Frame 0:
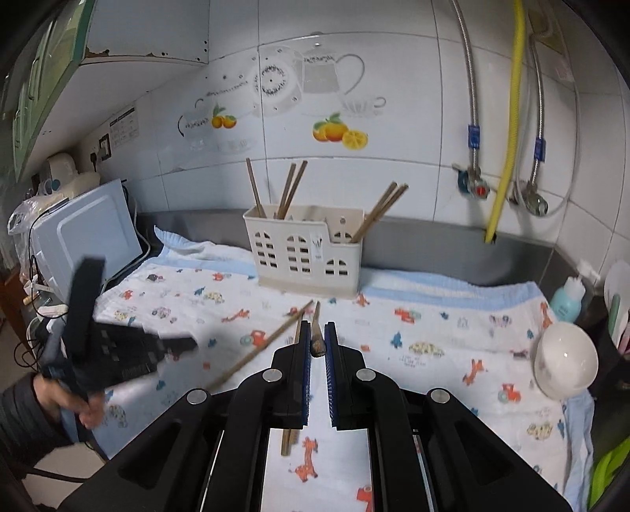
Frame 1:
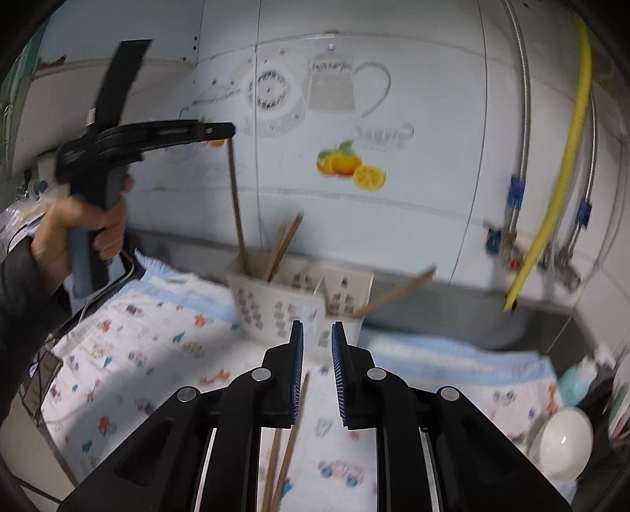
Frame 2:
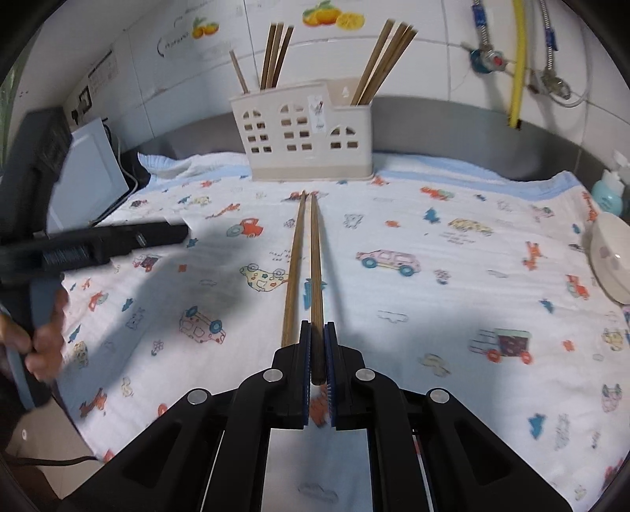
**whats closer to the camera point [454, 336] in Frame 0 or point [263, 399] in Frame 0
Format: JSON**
{"answer": "point [263, 399] in Frame 0"}

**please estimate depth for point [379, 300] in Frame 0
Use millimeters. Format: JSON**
{"answer_mm": 411}

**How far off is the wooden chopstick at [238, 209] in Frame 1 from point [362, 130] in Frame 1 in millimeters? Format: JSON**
{"answer_mm": 211}

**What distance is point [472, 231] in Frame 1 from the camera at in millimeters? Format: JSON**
{"answer_mm": 301}

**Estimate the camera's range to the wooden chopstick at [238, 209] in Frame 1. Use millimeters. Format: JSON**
{"answer_mm": 343}

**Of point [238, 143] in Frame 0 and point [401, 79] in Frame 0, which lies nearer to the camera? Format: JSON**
{"answer": "point [401, 79] in Frame 0"}

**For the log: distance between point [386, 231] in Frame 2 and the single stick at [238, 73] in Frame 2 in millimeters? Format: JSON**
{"answer_mm": 338}

